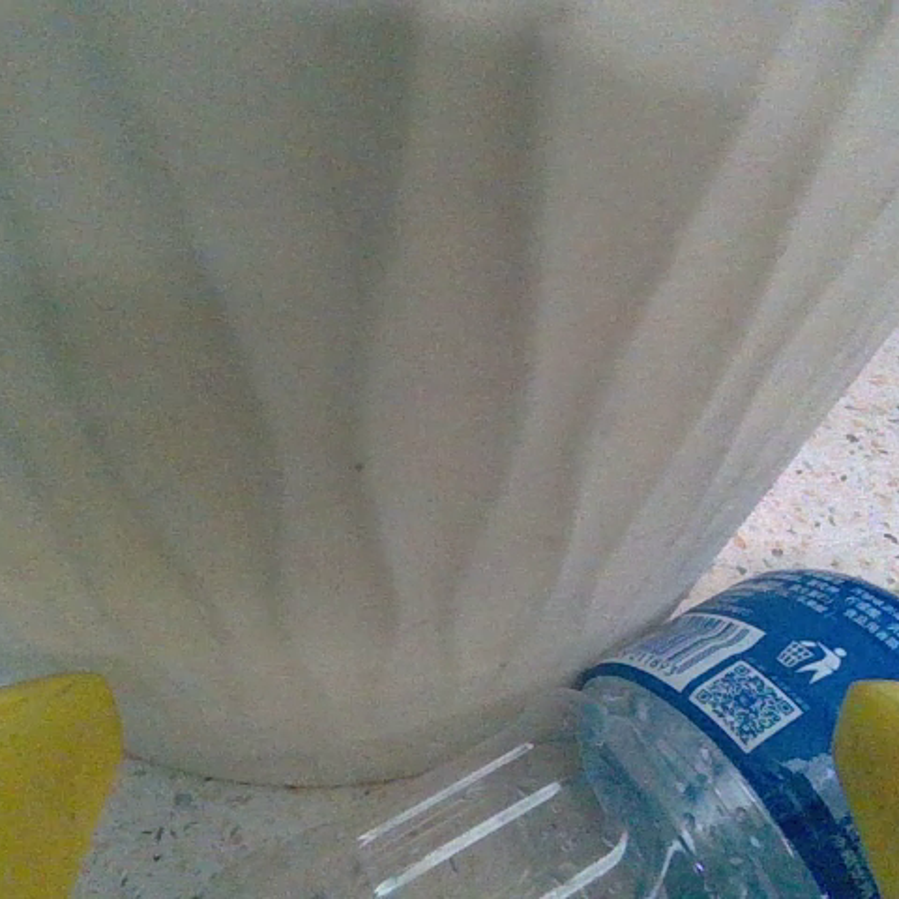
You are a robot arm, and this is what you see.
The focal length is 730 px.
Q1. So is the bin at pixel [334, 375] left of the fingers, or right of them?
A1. left

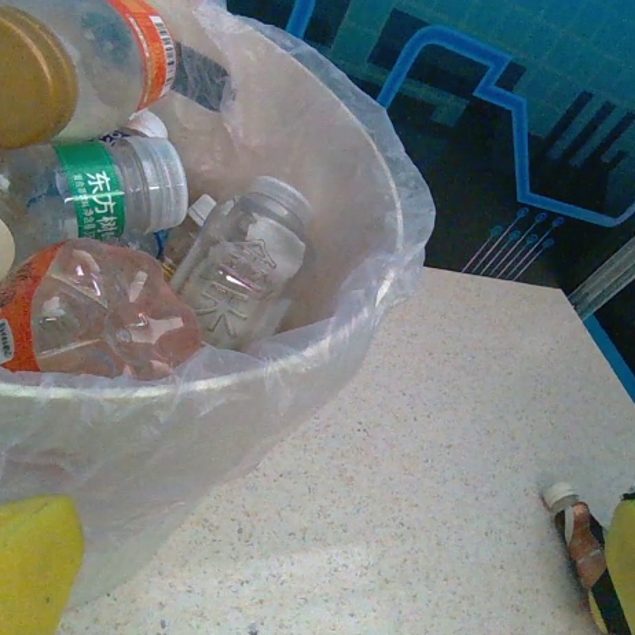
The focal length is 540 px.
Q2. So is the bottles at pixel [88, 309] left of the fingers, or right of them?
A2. left

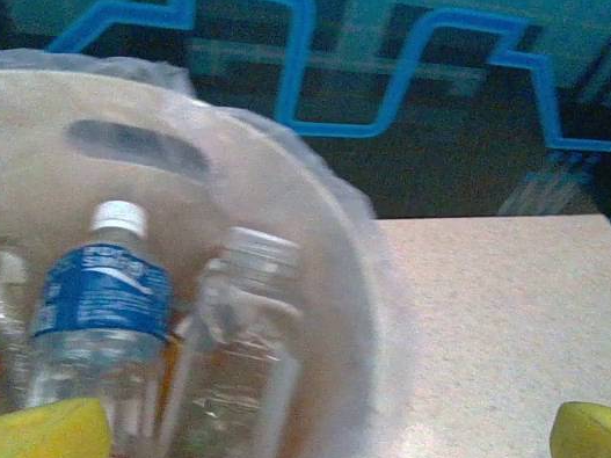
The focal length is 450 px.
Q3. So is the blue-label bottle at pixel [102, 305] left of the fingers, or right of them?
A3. left

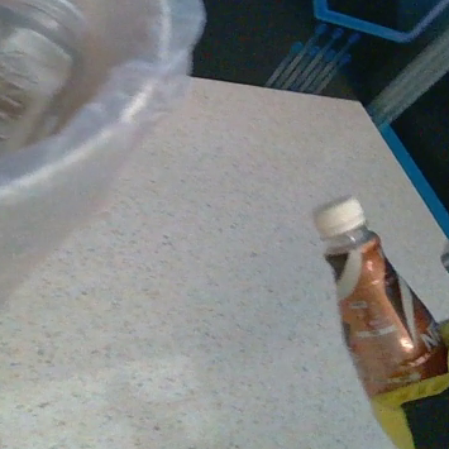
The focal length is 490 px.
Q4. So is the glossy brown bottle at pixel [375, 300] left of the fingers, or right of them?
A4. right

